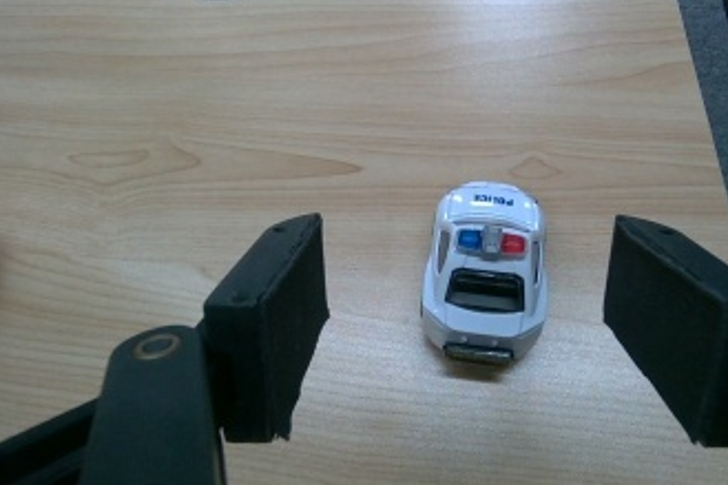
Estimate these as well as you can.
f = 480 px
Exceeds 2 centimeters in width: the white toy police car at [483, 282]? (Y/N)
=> Y
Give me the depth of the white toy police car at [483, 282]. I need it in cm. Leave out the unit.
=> 14.9
